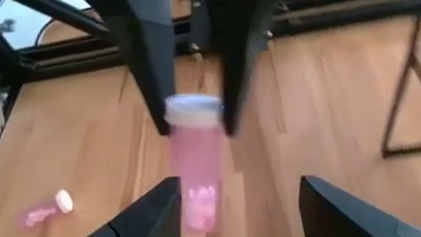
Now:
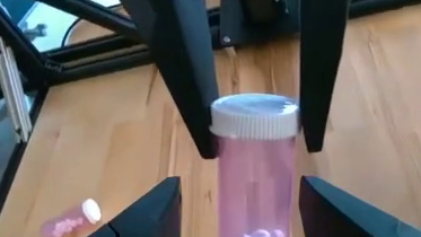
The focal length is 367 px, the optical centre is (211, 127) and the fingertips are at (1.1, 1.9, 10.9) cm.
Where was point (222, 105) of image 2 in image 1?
[176, 104]
